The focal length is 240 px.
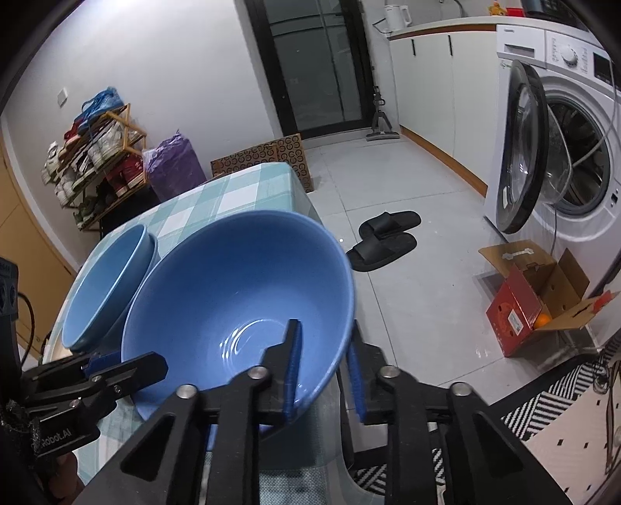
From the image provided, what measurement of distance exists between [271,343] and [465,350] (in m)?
0.609

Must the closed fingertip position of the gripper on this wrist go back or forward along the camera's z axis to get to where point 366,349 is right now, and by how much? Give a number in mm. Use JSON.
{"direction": "back", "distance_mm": 33}

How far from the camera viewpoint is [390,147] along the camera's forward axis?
1521mm

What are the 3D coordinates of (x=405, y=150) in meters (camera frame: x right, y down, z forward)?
(0.584, -0.823, 1.451)

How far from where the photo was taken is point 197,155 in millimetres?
1045

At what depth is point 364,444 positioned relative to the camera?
45.7 centimetres

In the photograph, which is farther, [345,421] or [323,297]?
[345,421]

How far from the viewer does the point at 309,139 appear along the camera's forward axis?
1.710 metres

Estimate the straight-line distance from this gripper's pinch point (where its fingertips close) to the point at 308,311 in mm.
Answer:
48

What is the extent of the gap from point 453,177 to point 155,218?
4.526 feet

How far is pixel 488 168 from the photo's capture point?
2.733ft

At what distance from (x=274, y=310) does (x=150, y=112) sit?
1331 millimetres

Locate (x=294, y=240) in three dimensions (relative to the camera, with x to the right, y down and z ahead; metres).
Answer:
(-0.021, -0.021, 0.176)

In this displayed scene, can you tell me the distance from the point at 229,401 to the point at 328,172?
1472mm

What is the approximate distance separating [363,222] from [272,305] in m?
0.866

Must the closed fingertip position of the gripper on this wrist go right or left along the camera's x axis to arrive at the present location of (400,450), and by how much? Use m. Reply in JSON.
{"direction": "right", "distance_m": 0.019}

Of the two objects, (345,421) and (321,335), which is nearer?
(321,335)

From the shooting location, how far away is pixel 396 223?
887 mm

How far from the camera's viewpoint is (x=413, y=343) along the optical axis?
0.615 metres

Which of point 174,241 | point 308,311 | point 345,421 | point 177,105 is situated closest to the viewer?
point 308,311

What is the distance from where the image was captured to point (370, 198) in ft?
3.666

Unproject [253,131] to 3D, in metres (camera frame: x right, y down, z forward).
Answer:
(-0.350, -0.700, 1.032)

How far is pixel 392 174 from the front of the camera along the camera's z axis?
1.244 m

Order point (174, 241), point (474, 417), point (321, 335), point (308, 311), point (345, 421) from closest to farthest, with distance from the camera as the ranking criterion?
point (474, 417) < point (321, 335) < point (308, 311) < point (174, 241) < point (345, 421)

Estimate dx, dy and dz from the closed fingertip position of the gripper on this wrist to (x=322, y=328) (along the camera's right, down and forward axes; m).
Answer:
(-0.001, 0.003, 0.026)

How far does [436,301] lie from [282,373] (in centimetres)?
71.2

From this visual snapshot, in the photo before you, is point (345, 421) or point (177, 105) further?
point (177, 105)
